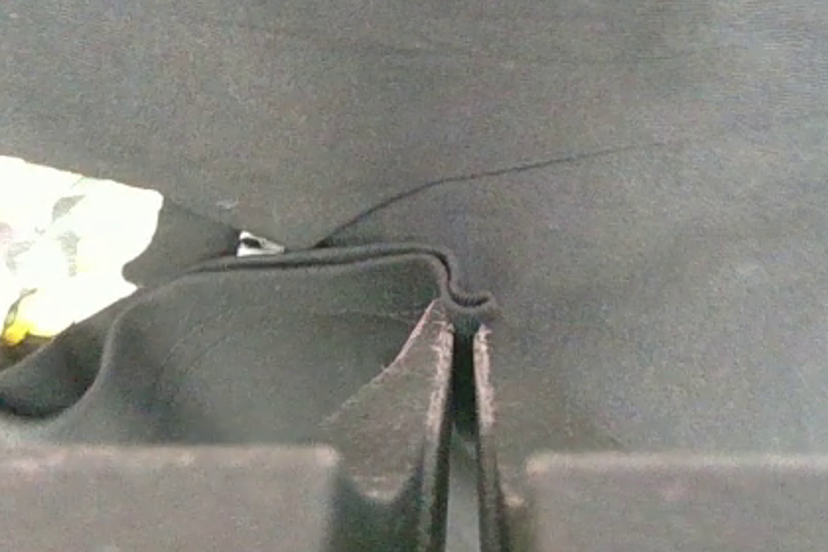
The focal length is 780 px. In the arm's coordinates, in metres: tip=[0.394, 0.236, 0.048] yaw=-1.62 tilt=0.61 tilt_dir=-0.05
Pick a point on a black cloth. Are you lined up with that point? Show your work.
Black cloth: pixel (468, 312)
Spot straight below the gripper: (466, 272)
Offset right in the picture ≈ 0.001 m
Offset up in the picture ≈ 0.005 m (measured parallel to the ground, though from here the point appears below the landing spot)
Picture right, in the arm's axes = (cos(yaw), sin(yaw)) = (cos(-1.62), sin(-1.62)) = (-0.049, -0.999)
Picture up, in the arm's axes = (-sin(yaw), cos(yaw)) = (0.999, -0.049)
Move = offset right × picture right + offset up × picture up = 0.001 × (-0.049, -0.999) + 0.005 × (0.999, -0.049) = (0.005, -0.001) m
Target = tip + move = (0.394, 0.236) + (0.005, -0.001) = (0.399, 0.235) m
Distance to move = √(0.005² + (-0.001)²) = 0.005 m
Lined up (within 0.02 m)? 0.005 < 0.02, so yes
